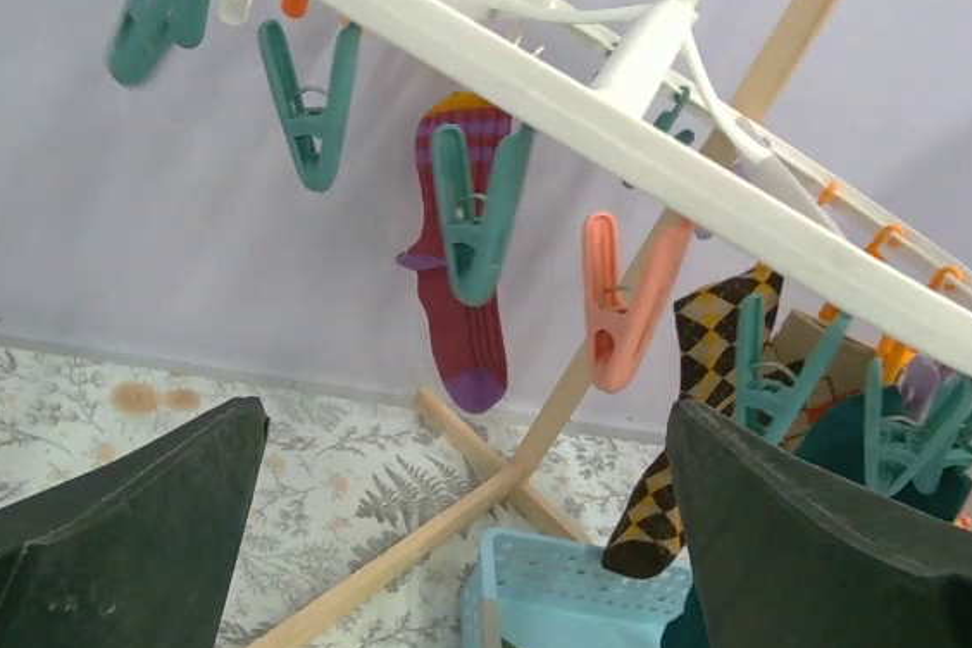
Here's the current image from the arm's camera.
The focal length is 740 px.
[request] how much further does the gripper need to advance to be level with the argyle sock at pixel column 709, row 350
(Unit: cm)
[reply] 22.6
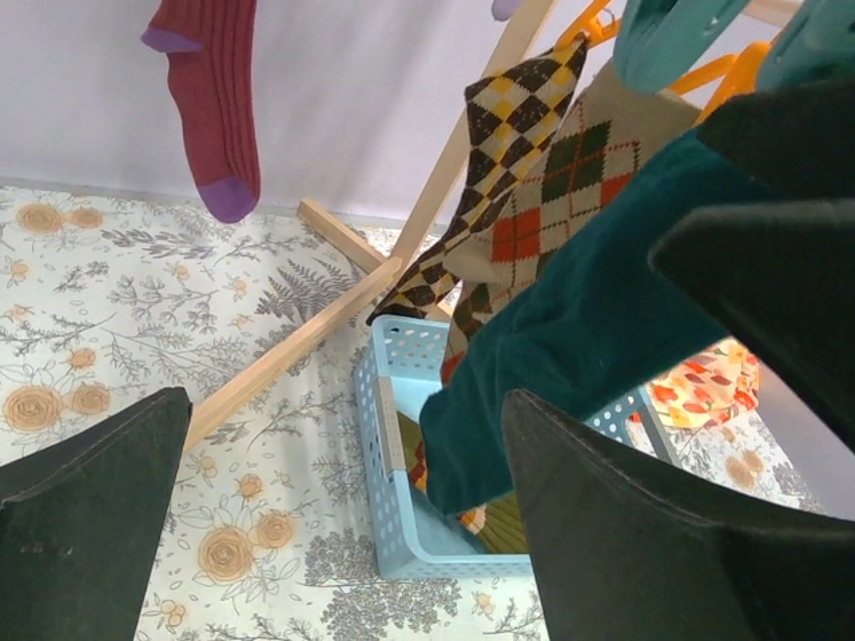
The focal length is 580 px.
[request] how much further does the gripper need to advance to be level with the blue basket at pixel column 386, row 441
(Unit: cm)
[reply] 13.4
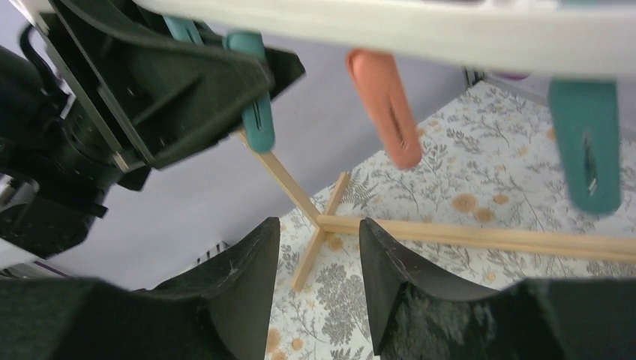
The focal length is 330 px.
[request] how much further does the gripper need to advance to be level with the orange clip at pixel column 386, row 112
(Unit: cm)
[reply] 2.8
